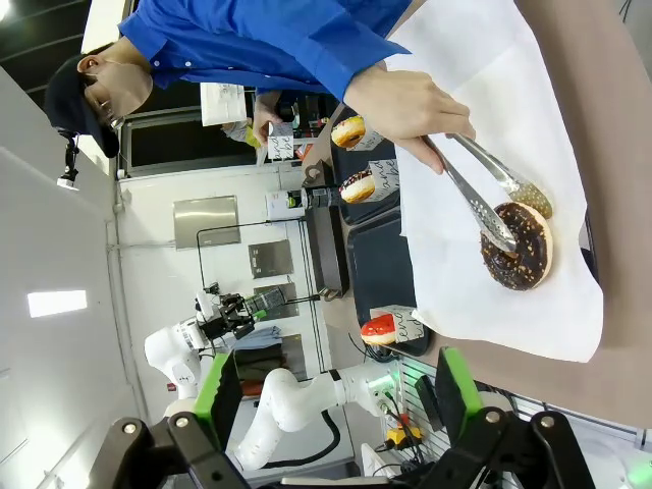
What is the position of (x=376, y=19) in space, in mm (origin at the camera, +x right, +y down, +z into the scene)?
(99, -462, 630)

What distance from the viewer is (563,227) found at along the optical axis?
0.302 m

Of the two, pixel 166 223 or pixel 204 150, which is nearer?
pixel 166 223

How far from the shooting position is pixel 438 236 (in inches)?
19.12

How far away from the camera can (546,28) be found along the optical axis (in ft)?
0.942

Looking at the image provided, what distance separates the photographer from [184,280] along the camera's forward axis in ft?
9.952

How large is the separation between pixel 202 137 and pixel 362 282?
3479 millimetres

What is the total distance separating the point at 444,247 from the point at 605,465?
0.439m

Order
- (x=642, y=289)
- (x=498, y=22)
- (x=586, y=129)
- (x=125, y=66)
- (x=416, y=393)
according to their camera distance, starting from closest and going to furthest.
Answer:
(x=642, y=289), (x=586, y=129), (x=498, y=22), (x=125, y=66), (x=416, y=393)

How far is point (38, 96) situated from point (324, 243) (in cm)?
374.5

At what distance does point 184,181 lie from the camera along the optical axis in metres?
3.107

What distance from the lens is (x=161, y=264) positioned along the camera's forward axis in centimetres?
299.0

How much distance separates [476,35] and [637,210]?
27.5cm

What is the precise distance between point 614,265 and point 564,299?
6.3 cm

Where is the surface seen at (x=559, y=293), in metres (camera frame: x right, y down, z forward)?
(0.236, 0.043, 0.320)

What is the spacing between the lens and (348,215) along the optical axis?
2.983ft

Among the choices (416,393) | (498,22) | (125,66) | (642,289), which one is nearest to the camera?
(642,289)

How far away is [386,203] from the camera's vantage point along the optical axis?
709 millimetres

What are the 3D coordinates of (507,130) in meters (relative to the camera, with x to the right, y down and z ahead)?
(0.200, -0.133, 0.359)

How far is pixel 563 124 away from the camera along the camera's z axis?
0.906 feet

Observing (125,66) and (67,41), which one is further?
(67,41)

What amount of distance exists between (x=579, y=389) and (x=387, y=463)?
2.832 ft

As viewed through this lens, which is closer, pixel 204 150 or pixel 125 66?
pixel 125 66
